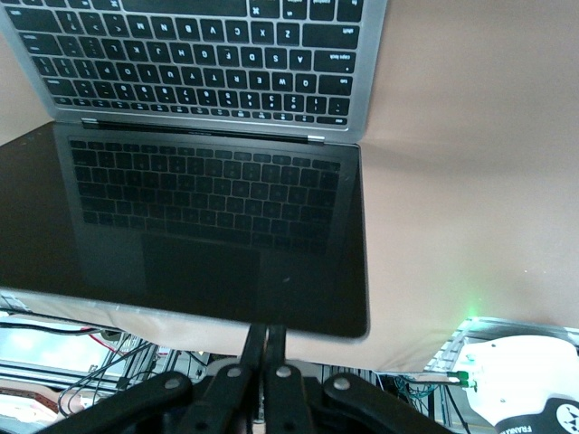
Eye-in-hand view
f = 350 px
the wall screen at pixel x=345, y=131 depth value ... no wall screen in view
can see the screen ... yes
